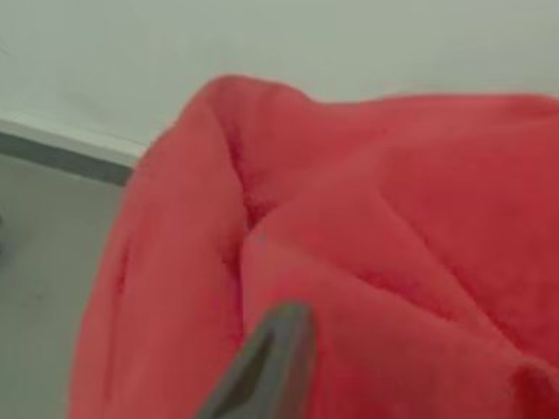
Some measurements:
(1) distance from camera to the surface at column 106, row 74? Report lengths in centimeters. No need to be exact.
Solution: roughly 72 cm
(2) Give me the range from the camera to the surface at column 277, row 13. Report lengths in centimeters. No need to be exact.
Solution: roughly 56 cm
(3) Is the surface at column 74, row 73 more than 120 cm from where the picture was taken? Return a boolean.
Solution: false
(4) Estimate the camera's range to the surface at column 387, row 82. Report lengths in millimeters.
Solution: roughly 540 mm
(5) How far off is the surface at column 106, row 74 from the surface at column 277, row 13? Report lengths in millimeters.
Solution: roughly 225 mm
